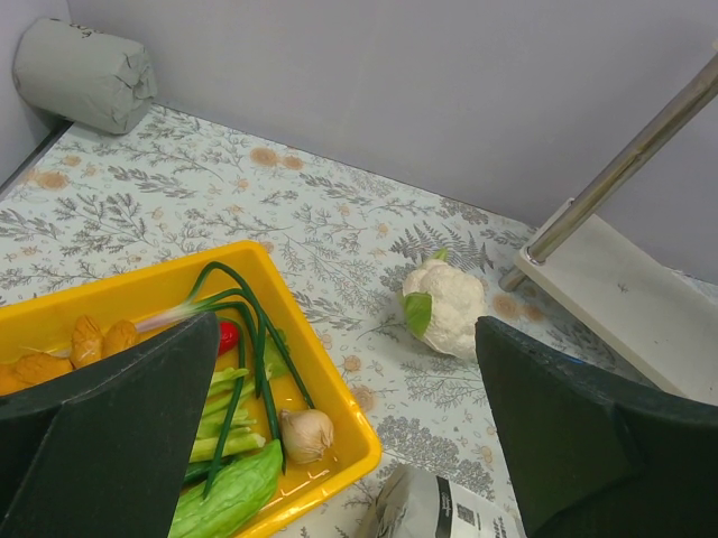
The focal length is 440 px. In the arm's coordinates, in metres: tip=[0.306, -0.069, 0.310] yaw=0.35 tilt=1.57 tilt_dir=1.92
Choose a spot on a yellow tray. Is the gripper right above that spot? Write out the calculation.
Yellow tray: pixel (38, 324)
Where the gripper would land: (246, 492)
Offset right in the image ≈ -0.187 m
Offset up in the image ≈ 0.110 m
Image right, in the arm's axes = (cos(yaw), sin(yaw)) = (cos(0.35), sin(0.35)) = (0.939, 0.343)
Image up, in the arm's axes = (-sin(yaw), cos(yaw)) = (-0.343, 0.939)
Move = offset right * image right + offset up * image up = -0.187 * (0.939, 0.343) + 0.110 * (-0.343, 0.939) = (-0.213, 0.039) m
New position = tip + move = (0.306, -0.069) + (-0.213, 0.039) = (0.093, -0.030) m
Length of the move = sqrt((-0.213)^2 + 0.039^2) = 0.217 m
Lined up (within 0.02 m)? 0.217 >= 0.02, so no
